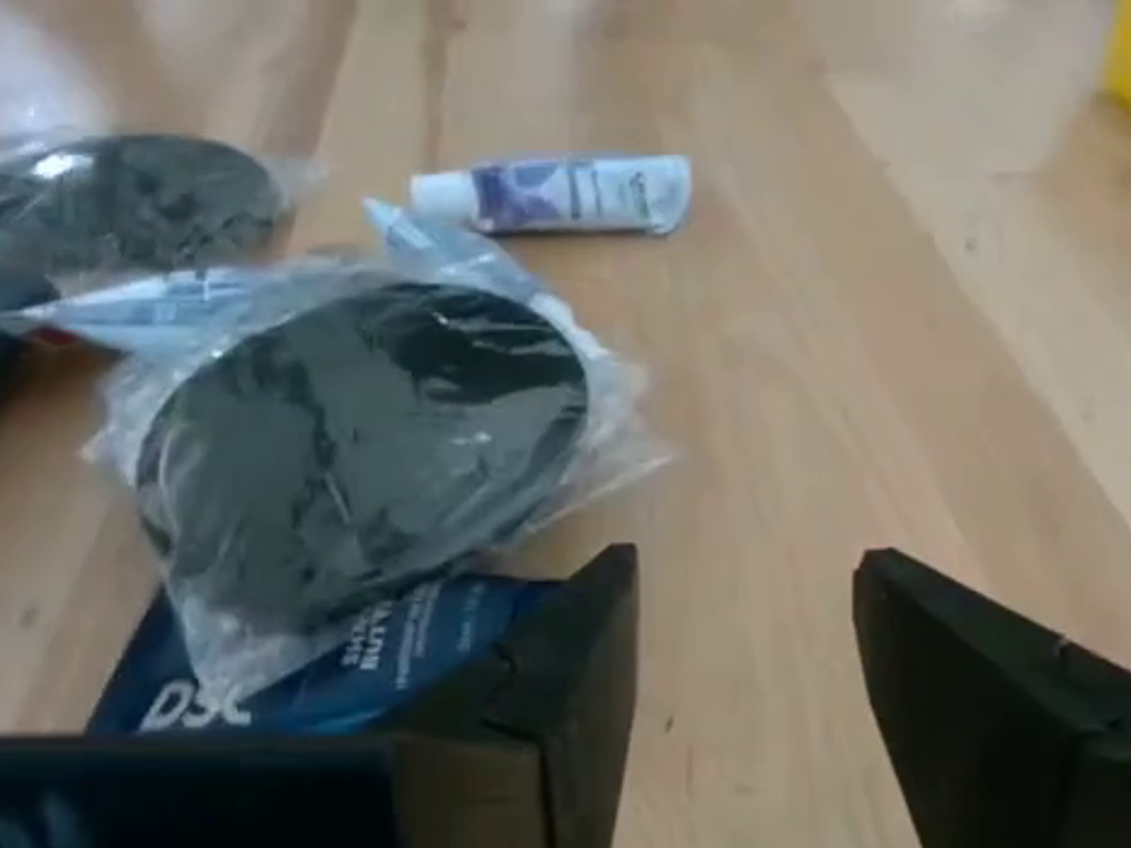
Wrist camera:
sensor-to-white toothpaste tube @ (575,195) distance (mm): 274
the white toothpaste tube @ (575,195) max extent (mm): 96
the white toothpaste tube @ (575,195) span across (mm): 25
